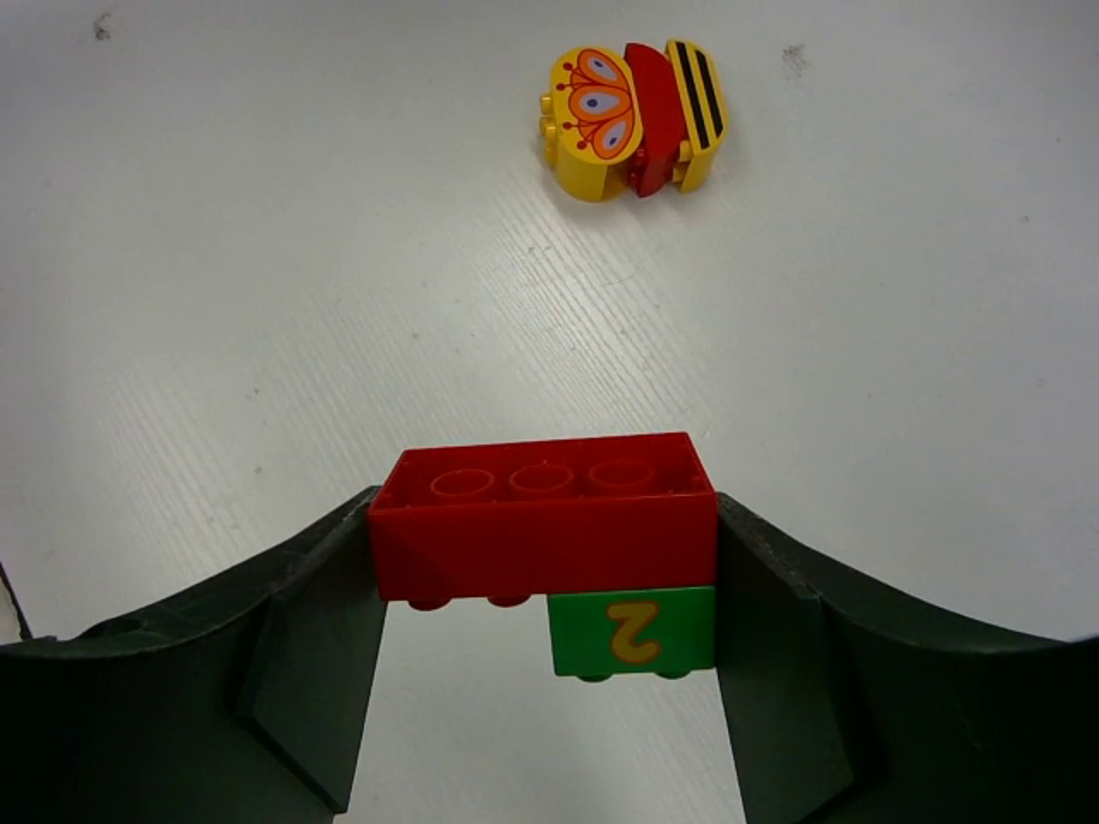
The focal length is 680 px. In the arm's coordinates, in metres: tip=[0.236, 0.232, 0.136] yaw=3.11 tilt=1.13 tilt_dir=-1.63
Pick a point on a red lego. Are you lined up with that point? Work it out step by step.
Red lego: at (505, 524)
Going straight down, the gripper lands at: (543, 503)
Gap right in the image ≈ -0.008 m
Gap up in the image ≈ -0.007 m
Image right, in the arm's axes = (cos(yaw), sin(yaw)) = (cos(3.11), sin(3.11)) = (-1.000, 0.032)
Image up, in the arm's axes = (-sin(yaw), cos(yaw)) = (-0.032, -1.000)
Move = gap right × image right + gap up × image up = -0.008 × (-1.000, 0.032) + (-0.007) × (-0.032, -1.000) = (0.008, 0.007) m
New position = tip + move = (0.236, 0.232) + (0.008, 0.007) = (0.244, 0.239) m
Distance to move = √(0.008² + 0.007²) = 0.011 m
Lined up (within 0.02 m)? 0.011 < 0.02, so yes
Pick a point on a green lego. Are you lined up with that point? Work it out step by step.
Green lego: at (643, 630)
Going straight down, the gripper lands at: (543, 503)
Gap right in the image ≈ 0.019 m
Gap up in the image ≈ -0.026 m
Image right, in the arm's axes = (cos(yaw), sin(yaw)) = (cos(3.11), sin(3.11)) = (-1.000, 0.032)
Image up, in the arm's axes = (-sin(yaw), cos(yaw)) = (-0.032, -1.000)
Move = gap right × image right + gap up × image up = 0.019 × (-1.000, 0.032) + (-0.026) × (-0.032, -1.000) = (-0.018, 0.027) m
New position = tip + move = (0.236, 0.232) + (-0.018, 0.027) = (0.218, 0.259) m
Distance to move = √((-0.018)² + 0.027²) = 0.032 m
Lined up (within 0.02 m)? 0.032 ≥ 0.02, so no
